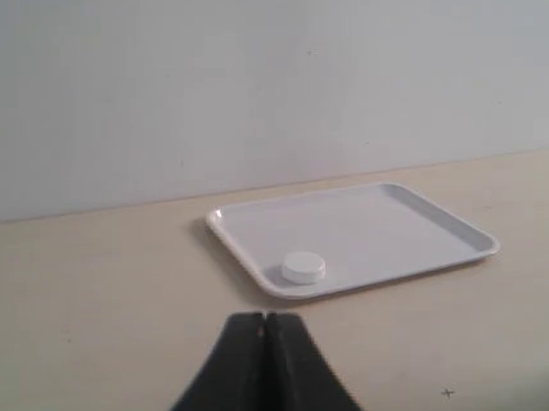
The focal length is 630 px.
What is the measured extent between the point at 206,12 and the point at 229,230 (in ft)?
0.61

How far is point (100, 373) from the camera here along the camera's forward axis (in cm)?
37.3

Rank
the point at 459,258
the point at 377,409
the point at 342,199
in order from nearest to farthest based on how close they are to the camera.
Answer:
1. the point at 377,409
2. the point at 459,258
3. the point at 342,199

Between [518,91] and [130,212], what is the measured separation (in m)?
0.45

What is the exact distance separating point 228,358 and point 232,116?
19.55 inches

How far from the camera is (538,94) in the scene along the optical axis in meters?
0.73

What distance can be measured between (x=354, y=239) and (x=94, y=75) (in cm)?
25.4

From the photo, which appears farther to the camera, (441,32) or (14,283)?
(441,32)

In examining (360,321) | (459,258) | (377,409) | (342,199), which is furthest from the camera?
(342,199)

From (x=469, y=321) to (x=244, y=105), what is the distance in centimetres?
27.5

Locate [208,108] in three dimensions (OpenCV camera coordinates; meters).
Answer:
(-0.059, -0.088, 0.567)

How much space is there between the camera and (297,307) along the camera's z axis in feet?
1.46

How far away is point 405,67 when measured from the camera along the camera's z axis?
638 millimetres

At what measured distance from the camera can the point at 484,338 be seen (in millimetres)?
424

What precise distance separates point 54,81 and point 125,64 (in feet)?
0.19

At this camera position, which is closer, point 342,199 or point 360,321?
point 360,321

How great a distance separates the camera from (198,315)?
16.91 inches

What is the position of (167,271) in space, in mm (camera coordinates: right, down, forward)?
(-81, 50, 479)

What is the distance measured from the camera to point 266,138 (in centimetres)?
60.8

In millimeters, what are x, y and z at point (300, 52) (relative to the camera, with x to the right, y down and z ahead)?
(24, -141, 580)

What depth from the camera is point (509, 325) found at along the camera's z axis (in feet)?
1.44

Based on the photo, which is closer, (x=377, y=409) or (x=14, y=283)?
(x=377, y=409)

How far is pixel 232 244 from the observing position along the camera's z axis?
51.0 cm
